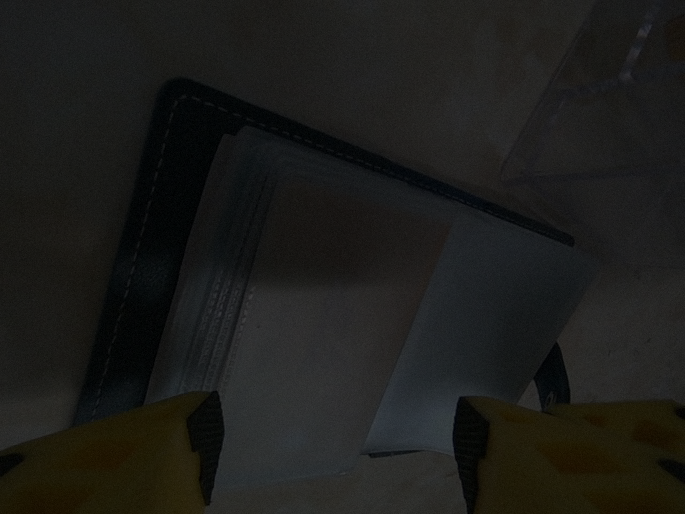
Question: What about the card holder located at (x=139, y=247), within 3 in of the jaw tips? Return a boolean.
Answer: True

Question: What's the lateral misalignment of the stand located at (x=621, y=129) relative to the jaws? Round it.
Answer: Right: 4 in

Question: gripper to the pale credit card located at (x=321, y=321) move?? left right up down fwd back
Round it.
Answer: Left: 0 in, then up: 0 in, then forward: 1 in

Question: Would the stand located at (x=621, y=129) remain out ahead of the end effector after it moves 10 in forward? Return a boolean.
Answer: False

